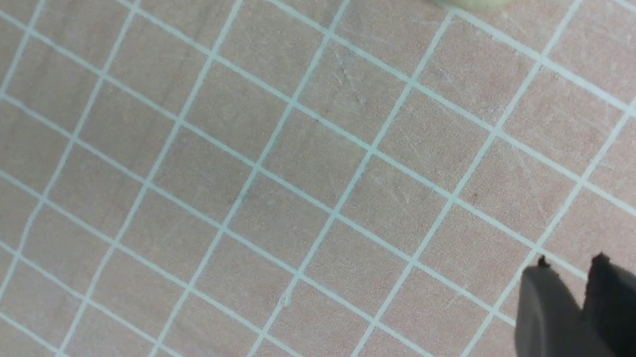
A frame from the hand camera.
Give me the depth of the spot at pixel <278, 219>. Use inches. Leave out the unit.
11.9

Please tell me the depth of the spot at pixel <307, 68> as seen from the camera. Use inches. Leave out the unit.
11.3

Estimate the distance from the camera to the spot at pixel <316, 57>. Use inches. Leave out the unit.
11.2

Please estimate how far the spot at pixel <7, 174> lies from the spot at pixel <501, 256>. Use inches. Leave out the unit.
11.0

